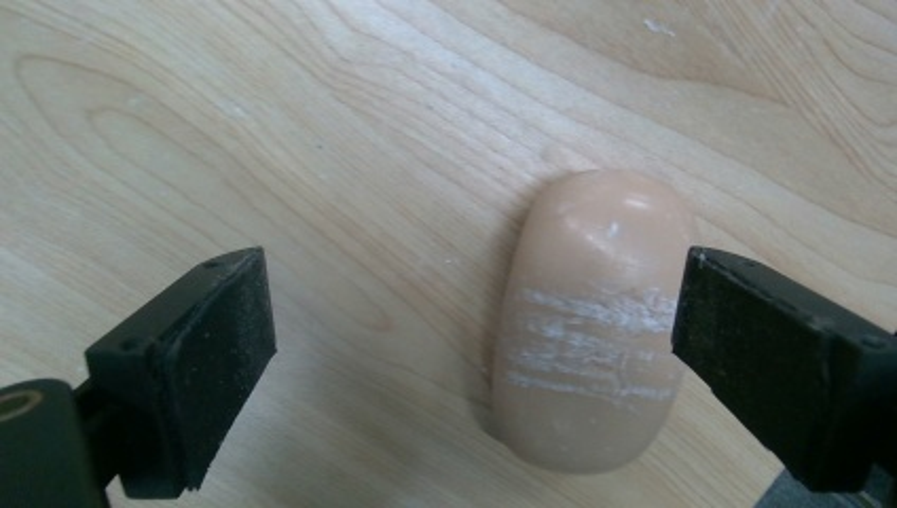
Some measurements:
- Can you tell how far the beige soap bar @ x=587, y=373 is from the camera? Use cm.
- 12.9 cm
